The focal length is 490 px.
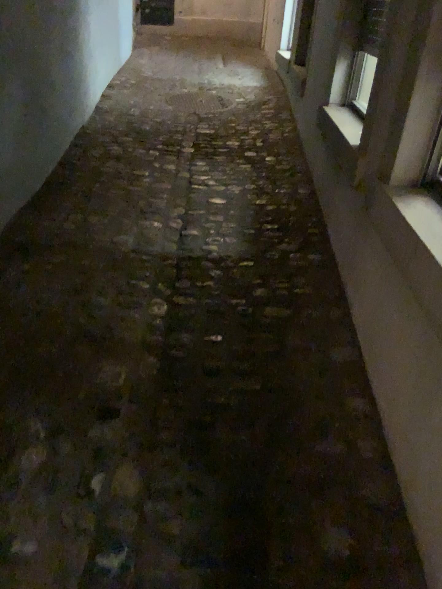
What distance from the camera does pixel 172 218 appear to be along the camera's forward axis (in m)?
2.69

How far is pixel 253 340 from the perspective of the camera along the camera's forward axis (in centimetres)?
188

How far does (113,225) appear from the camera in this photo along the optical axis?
2.57 meters

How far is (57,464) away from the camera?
1.39m

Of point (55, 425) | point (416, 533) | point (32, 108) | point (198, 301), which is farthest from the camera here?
point (32, 108)

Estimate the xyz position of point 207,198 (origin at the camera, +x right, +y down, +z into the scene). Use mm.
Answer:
(-78, -544, 2939)

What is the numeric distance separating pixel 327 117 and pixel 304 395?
67.9 inches

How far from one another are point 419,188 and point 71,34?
9.61 ft

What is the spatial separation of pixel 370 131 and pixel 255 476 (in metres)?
1.37

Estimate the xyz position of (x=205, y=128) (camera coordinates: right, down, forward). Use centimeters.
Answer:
(-13, -134, 410)

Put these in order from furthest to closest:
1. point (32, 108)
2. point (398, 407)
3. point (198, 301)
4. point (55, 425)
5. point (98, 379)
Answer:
point (32, 108) > point (198, 301) > point (98, 379) > point (55, 425) > point (398, 407)

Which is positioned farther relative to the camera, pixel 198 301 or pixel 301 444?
pixel 198 301

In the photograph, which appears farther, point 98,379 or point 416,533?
point 98,379

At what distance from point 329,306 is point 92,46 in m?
3.39

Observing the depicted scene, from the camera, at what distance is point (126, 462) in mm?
1415

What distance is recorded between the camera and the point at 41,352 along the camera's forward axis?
1.75 m

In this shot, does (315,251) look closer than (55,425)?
No

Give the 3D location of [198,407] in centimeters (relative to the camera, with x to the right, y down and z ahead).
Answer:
(-7, 39, 160)

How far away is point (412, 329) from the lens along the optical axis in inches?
54.0

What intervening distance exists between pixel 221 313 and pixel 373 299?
0.62m

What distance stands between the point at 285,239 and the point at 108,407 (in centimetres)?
134

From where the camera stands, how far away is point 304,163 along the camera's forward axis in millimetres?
3463

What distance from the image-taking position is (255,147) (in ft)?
12.3
